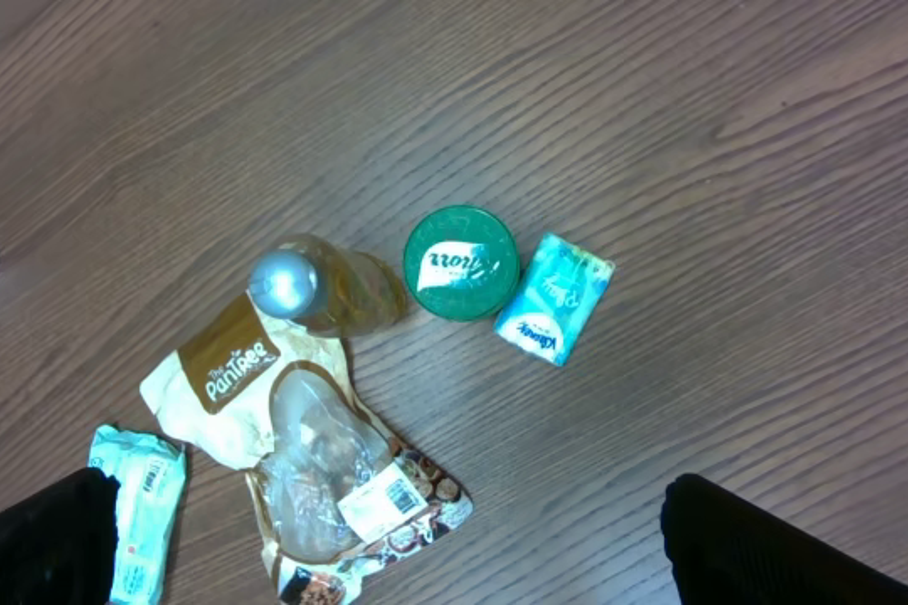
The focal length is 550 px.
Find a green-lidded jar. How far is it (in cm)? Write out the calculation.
Position in the image: (463, 263)
Opposite edges: (461, 205), (461, 320)
Apparent size = 320 - 205 = 115 px
True size ≈ 6.3 cm
Distance = focal length * true size / apparent size = 550 * 6.3 / 115 = 30.1 cm
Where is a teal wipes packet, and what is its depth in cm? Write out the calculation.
Position in the image: (540, 321)
Opposite edges: (525, 351), (581, 249)
Apparent size = sqrt((581 - 525)^2 + (351 - 249)^2) = 116 px
True size ≈ 7.4 cm
Distance = focal length * true size / apparent size = 550 * 7.4 / 116 = 35.1 cm
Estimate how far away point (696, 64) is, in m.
0.361
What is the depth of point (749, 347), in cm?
35.4
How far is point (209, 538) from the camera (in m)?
0.422
